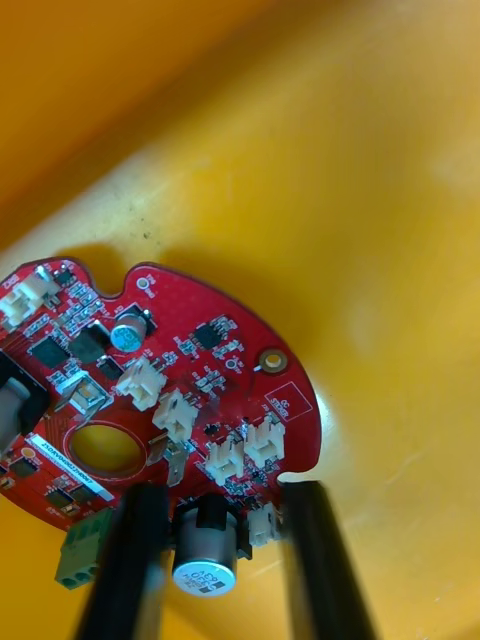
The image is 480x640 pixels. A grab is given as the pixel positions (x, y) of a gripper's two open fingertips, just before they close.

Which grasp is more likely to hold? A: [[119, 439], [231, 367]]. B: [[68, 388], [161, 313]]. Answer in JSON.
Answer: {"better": "A", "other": "slips"}

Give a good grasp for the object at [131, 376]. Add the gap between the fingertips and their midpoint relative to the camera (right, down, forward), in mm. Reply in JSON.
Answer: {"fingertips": [[82, 299], [224, 471]], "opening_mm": 54, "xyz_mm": [-16, 19, 88]}

